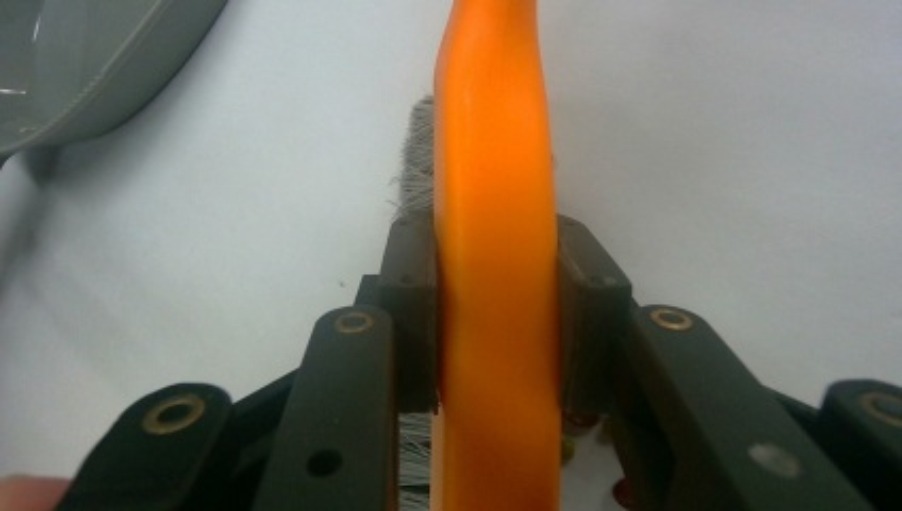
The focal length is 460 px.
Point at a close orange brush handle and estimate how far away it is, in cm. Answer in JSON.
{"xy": [496, 441], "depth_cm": 7.6}
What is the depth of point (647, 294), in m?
0.12
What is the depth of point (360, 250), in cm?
15.9
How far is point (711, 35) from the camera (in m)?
0.13
